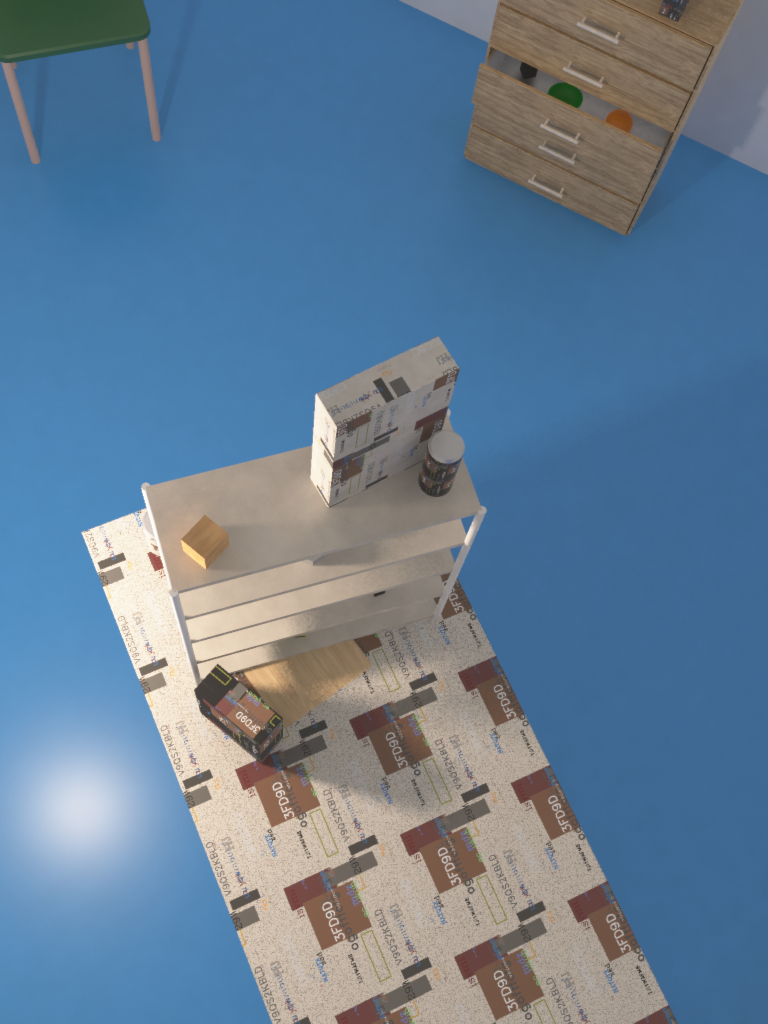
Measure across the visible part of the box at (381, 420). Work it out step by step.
Actual size ≈ 23.2 cm
Endpoints: (312, 455), (454, 384)
Size in pixels = sqrt((454 - 312)^2 + (455 - 384)^2) = 159 px
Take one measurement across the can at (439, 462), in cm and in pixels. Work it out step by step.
Actual size ≈ 4.9 cm
Endpoints: (424, 458), (457, 468)
Size in pixels = sqrt((457 - 424)^2 + (468 - 458)^2) = 34 px
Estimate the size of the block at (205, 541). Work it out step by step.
Actual size ≈ 6.1 cm
Endpoints: (191, 557), (219, 526)
Size in pixels = sqrt((219 - 191)^2 + (557 - 526)^2) = 42 px
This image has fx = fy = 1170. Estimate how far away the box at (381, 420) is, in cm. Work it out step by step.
Distance from the camera = focal length * actual size / size in pixels = 1170 * 23.2 / 159 = 170.7 cm
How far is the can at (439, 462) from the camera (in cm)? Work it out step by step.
Distance from the camera = focal length * actual size / size in pixels = 1170 * 4.9 / 34 = 168.6 cm
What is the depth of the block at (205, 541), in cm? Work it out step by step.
Distance from the camera = focal length * actual size / size in pixels = 1170 * 6.1 / 42 = 169.9 cm
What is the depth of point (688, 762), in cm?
309.8
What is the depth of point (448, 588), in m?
2.112
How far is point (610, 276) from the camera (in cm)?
364.5
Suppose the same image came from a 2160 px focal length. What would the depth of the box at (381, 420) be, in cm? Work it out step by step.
Distance from the camera = focal length * actual size / size in pixels = 2160 * 23.2 / 159 = 315.2 cm
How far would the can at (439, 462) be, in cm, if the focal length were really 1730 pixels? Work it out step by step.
Distance from the camera = focal length * actual size / size in pixels = 1730 * 4.9 / 34 = 249.3 cm
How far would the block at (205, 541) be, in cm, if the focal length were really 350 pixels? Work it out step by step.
Distance from the camera = focal length * actual size / size in pixels = 350 * 6.1 / 42 = 50.8 cm
